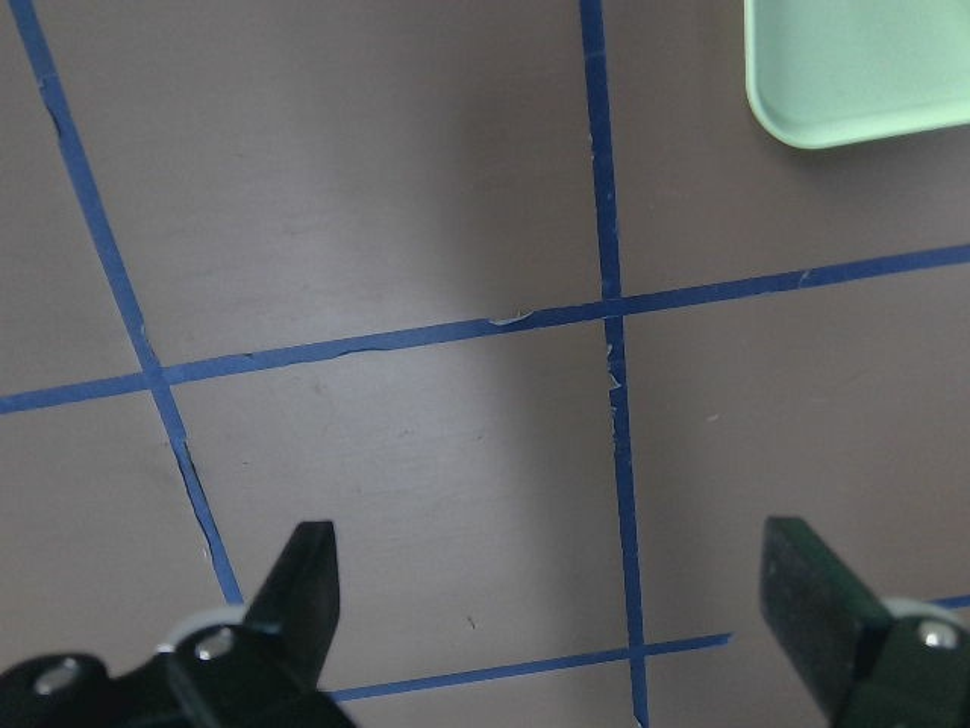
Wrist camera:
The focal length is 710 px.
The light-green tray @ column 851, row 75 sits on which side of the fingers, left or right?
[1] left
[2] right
[2] right
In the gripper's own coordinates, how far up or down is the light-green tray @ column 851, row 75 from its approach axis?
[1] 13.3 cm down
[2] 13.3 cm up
[2] 13.3 cm up
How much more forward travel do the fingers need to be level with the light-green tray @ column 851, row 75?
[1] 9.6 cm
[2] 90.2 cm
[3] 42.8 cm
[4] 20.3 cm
[4] 20.3 cm
